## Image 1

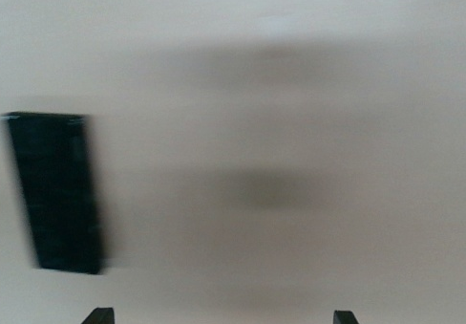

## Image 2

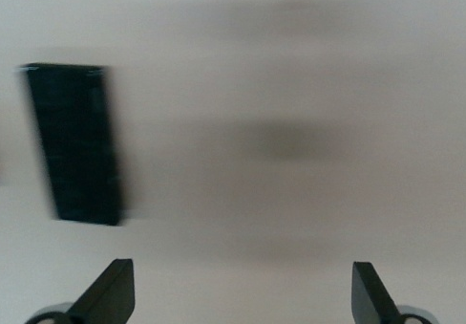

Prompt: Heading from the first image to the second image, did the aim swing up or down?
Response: Down

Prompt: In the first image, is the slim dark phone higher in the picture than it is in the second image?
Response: No

